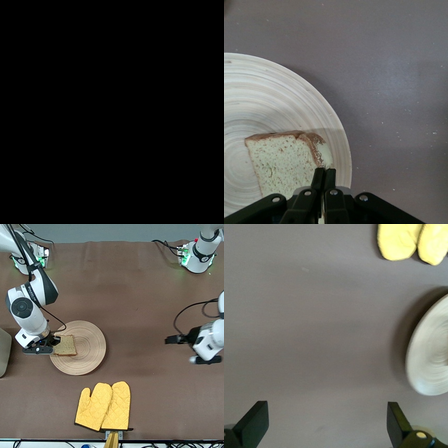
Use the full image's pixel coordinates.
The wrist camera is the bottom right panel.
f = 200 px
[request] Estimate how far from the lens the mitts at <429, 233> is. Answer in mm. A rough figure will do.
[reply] 378 millimeters
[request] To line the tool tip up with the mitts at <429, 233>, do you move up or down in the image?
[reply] up
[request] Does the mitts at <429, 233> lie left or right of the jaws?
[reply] right
